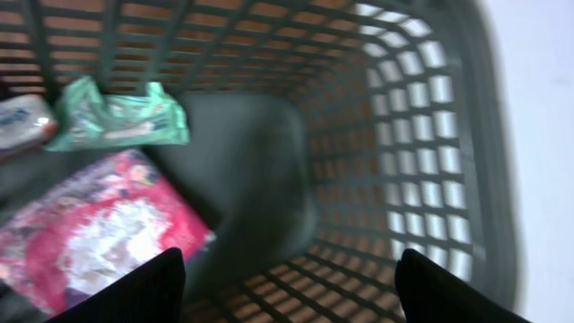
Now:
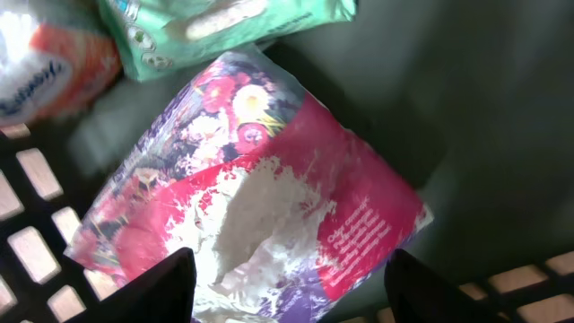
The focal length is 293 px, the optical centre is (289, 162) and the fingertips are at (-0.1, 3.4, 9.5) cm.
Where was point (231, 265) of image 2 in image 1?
[116, 247]
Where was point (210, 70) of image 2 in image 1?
[121, 155]
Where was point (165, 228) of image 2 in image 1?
[74, 229]
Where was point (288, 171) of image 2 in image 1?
[152, 205]
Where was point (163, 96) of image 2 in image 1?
[65, 161]
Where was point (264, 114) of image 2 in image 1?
[143, 178]
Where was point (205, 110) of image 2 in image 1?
[114, 172]
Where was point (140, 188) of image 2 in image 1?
[59, 208]
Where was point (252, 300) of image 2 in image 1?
[124, 266]
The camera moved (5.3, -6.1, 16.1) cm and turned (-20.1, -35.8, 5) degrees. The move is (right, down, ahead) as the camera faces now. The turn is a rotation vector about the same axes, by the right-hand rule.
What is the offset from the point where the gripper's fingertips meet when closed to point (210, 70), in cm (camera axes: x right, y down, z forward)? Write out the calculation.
In image 1: (121, 155)
Lens distortion: small
Corrected for the turn = (121, 155) rotated by (20.1, 35.8, -5) degrees = (313, 58)
Disparity in x = 313 - 210 = 103 px
Pixels from centre = 313 - 289 = 24 px
Depth = (focal length * move right - pixels from centre * move ahead) / disparity = (293 * 5.3 - 24 * 16.1) / 103 = (1552.9 - 386.4) / 103 = 1166.5 / 103 = 11.3 cm
Right of the camera = (x - centre x) * depth / focal length = (210 - 289) * 11.3 / 293 = -3.0 cm
Down from the camera = (y - centre y) * depth / focal length = (70 - 162) * 11.3 / 293 = -3.5 cm
Offset = (right, down, depth) - fingertips = (-3.0, -3.5, 11.3) - (-0.1, 3.4, 9.5) = (-2.9, -6.9, 1.8) cm
Between the fingers? no
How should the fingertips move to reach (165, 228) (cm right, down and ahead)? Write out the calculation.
In image 1: (74, 229)
Lens distortion: small
Corrected for the turn = (74, 229) rotated by (20.1, 35.8, -5) degrees = (290, 127)
Disparity in x = 290 - 165 = 125 px
Pixels from centre = 290 - 289 = 1 px
Depth = (focal length * move right - pixels from centre * move ahead) / disparity = (293 * 5.3 - 1 * 16.1) / 125 = (1552.9 - 16.1) / 125 = 1536.8 / 125 = 12.3 cm
Right of the camera = (x - centre x) * depth / focal length = (165 - 289) * 12.3 / 293 = -5.2 cm
Down from the camera = (y - centre y) * depth / focal length = (228 - 162) * 12.3 / 293 = 2.8 cm
Offset = (right, down, depth) - fingertips = (-5.2, 2.8, 12.3) - (-0.1, 3.4, 9.5) = (-5.1, -0.6, 2.8) cm
Between the fingers? no
